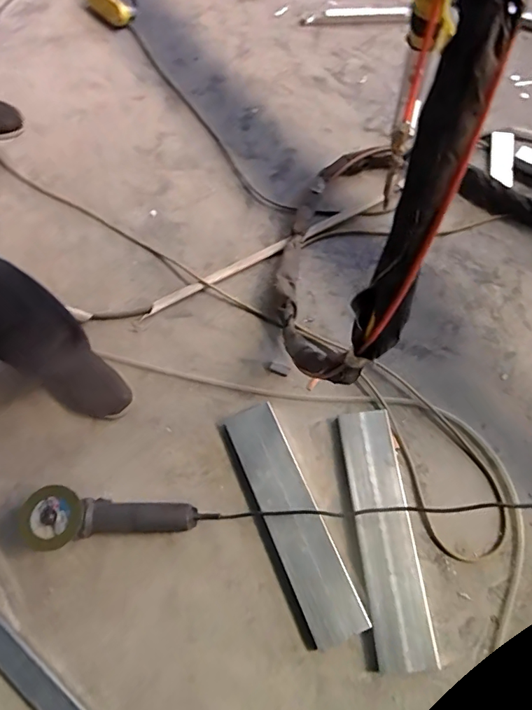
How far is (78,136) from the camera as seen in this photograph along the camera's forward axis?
1.261m

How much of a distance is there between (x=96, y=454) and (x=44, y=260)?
1.614 feet

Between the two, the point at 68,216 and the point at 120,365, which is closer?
the point at 120,365

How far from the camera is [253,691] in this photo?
0.778m

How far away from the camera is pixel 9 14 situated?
57.07 inches

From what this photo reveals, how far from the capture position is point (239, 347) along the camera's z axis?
3.347ft

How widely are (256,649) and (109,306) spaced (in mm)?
764

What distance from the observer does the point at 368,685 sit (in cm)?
77.1

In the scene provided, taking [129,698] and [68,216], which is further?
[68,216]

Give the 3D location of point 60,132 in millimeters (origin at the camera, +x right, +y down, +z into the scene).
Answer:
(-561, -607, 1265)

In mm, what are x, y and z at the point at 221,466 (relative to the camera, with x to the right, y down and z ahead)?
(-89, 225, 931)

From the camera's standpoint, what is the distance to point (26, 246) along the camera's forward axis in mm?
1123

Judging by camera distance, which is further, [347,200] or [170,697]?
[347,200]

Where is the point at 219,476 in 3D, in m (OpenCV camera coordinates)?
(-0.093, 0.242, 0.923)

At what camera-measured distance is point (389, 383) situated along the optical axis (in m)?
0.967

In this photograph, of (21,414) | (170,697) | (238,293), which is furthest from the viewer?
(238,293)

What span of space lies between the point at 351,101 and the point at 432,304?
2.137ft

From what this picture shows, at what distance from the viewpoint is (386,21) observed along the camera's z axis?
4.441 feet

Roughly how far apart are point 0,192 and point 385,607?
1291mm

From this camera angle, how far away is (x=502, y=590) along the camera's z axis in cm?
82.5

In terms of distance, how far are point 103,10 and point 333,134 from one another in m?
0.817

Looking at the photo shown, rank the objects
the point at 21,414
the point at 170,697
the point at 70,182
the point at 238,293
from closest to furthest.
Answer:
the point at 170,697 < the point at 21,414 < the point at 238,293 < the point at 70,182

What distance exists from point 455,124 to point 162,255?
842mm
